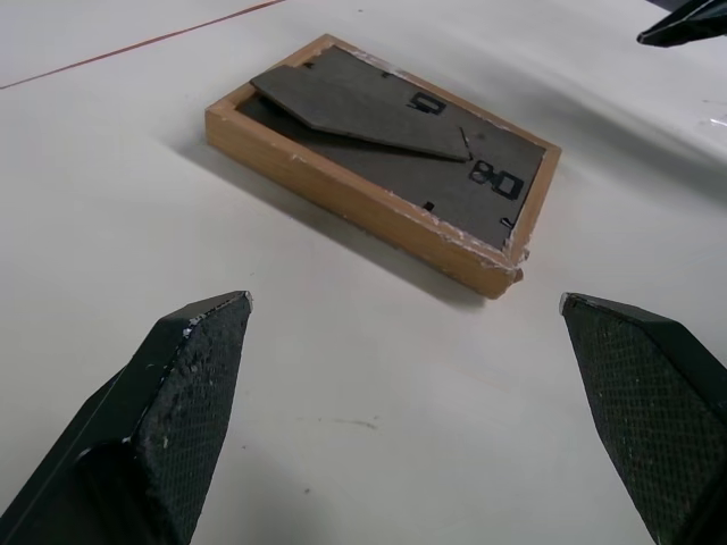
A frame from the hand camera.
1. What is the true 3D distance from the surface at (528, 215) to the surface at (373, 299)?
3.5 in
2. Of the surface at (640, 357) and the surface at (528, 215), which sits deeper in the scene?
the surface at (528, 215)
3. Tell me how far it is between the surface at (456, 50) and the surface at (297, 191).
8.7 in
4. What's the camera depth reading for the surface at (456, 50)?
13.7 in
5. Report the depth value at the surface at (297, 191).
8.3 in
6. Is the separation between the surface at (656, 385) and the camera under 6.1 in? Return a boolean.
true
